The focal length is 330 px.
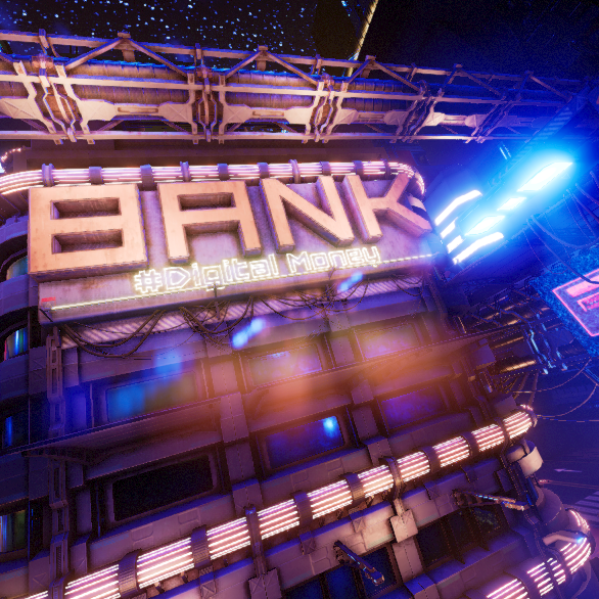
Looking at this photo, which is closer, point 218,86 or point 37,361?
point 37,361

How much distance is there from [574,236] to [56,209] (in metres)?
19.1

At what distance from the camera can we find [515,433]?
13042 millimetres

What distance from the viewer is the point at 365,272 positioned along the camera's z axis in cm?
1408

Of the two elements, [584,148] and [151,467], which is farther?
[584,148]

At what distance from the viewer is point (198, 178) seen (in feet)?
47.5

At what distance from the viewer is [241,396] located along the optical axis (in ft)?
39.2

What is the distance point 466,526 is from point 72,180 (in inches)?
806

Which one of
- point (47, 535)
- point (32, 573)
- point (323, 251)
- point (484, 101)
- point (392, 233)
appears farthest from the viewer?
point (484, 101)

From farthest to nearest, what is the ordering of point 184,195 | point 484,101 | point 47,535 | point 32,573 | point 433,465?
1. point 484,101
2. point 184,195
3. point 433,465
4. point 47,535
5. point 32,573

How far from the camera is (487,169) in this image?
48.2 meters

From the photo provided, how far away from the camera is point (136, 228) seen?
11.7 meters

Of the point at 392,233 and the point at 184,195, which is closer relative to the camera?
the point at 184,195

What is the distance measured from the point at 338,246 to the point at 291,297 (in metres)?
3.02

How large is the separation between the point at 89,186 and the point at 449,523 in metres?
18.0

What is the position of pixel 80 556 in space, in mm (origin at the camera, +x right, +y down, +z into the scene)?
(-6112, 7185, 9197)

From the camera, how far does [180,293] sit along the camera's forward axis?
1183 centimetres

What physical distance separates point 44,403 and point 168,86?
11574 mm

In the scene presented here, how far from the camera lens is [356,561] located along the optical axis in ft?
29.6

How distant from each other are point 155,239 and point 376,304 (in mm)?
9530

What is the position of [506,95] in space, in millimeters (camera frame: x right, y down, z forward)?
(10386, -10209, 16266)

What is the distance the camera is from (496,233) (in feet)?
154

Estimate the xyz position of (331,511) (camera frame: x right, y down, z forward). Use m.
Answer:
(1.09, 7.07, 10.79)
